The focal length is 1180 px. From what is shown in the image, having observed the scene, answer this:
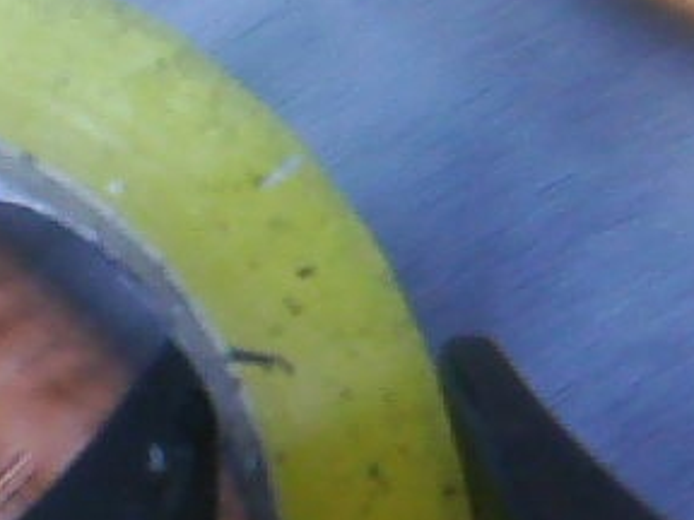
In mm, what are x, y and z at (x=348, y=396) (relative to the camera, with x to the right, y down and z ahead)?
(0, 11, 97)

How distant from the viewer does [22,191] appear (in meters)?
0.094

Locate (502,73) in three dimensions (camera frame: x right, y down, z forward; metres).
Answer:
(0.044, -0.053, 0.334)

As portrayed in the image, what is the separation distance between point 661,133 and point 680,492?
0.094 meters

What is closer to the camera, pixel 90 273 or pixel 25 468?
pixel 25 468

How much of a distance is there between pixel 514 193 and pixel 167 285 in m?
0.239

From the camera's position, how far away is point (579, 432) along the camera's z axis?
11.96 inches

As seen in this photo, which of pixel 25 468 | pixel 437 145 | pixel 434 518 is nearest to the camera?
pixel 434 518

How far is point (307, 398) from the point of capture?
0.315ft

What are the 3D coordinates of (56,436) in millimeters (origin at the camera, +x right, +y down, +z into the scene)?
(-64, 39, 267)

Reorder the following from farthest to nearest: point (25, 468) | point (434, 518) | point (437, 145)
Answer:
point (437, 145), point (25, 468), point (434, 518)

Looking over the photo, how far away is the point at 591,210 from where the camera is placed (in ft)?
1.048

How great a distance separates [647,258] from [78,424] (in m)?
0.152

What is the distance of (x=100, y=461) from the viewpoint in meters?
0.089

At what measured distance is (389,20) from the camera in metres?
0.344

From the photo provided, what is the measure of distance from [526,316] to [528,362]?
12mm

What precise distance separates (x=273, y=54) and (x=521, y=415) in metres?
0.260

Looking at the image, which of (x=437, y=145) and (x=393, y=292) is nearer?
(x=393, y=292)

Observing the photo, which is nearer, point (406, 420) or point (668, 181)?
point (406, 420)

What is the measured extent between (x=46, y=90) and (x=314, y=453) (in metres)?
0.035

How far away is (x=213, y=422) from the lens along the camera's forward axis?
95mm

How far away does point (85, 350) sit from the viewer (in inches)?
10.18

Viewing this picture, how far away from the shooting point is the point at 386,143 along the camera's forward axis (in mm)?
332
